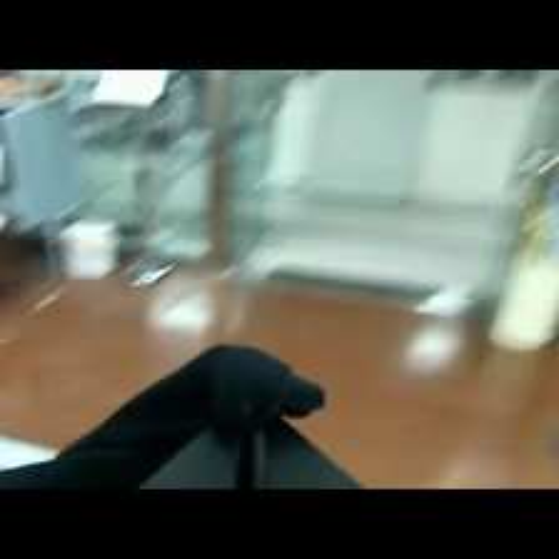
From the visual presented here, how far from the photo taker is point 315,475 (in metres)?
0.14
